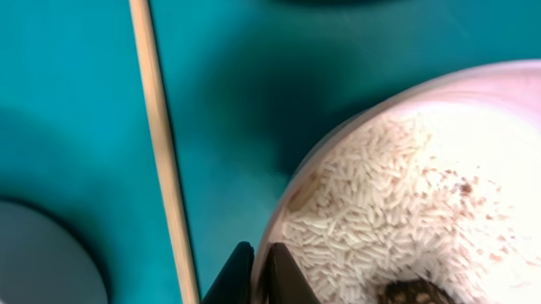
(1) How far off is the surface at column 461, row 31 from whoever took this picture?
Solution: About 10.1 centimetres
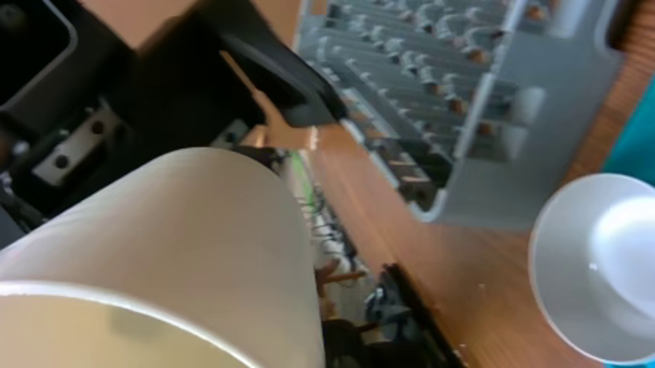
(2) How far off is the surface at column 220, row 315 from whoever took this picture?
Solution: About 6.3 centimetres
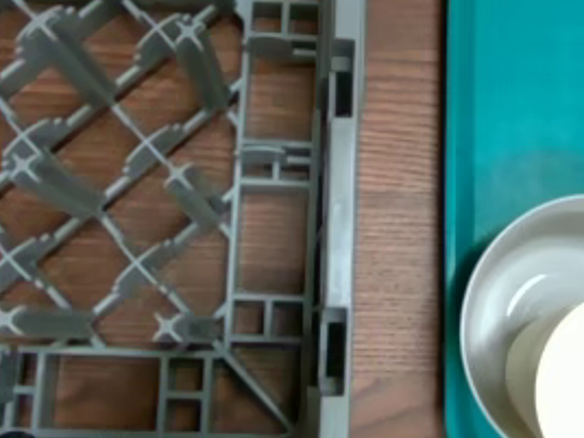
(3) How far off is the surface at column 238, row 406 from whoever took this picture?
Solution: About 32.5 centimetres
